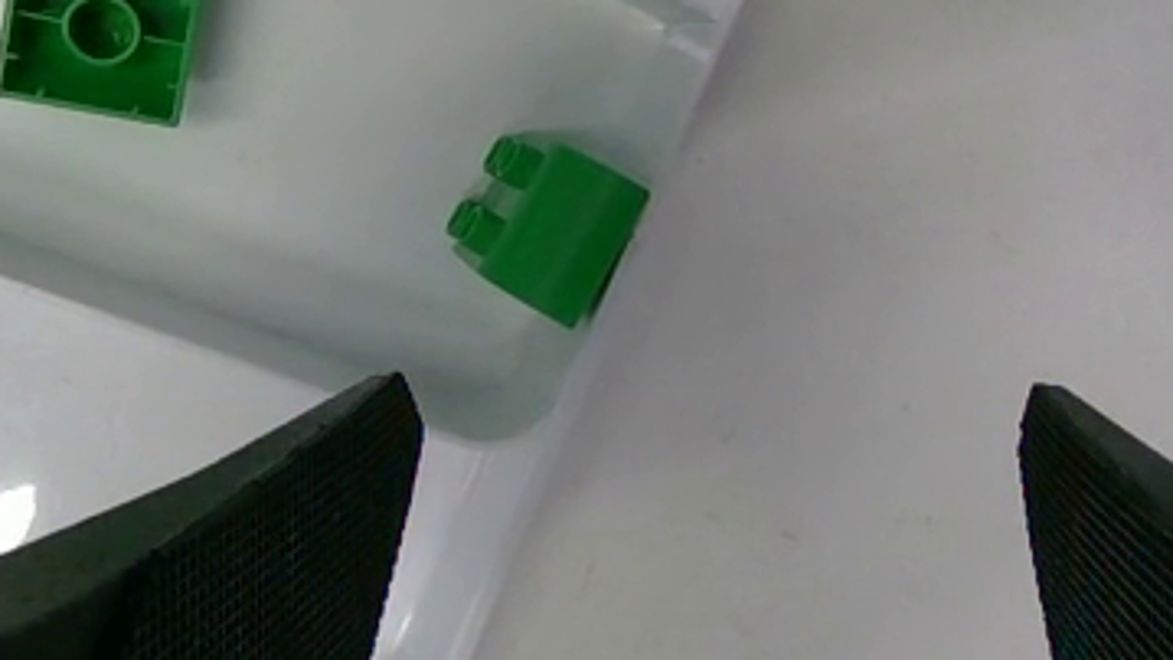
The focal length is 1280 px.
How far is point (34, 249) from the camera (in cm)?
25.6
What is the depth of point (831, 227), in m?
0.330
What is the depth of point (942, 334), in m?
0.348
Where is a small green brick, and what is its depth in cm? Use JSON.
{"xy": [547, 233], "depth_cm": 25.7}
